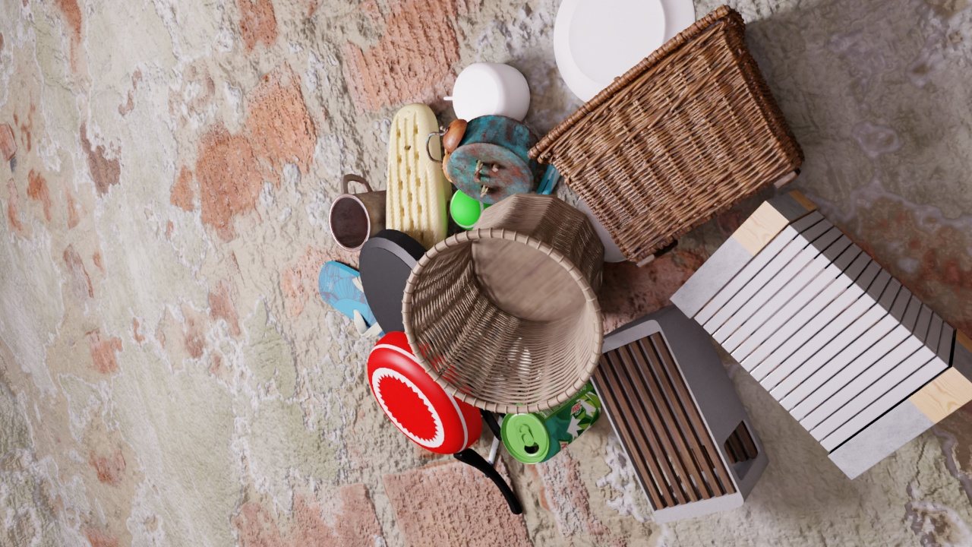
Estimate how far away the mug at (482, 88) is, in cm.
96.4
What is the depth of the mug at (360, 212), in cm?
110.5
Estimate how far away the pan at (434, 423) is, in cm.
105.6
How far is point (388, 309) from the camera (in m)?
1.004
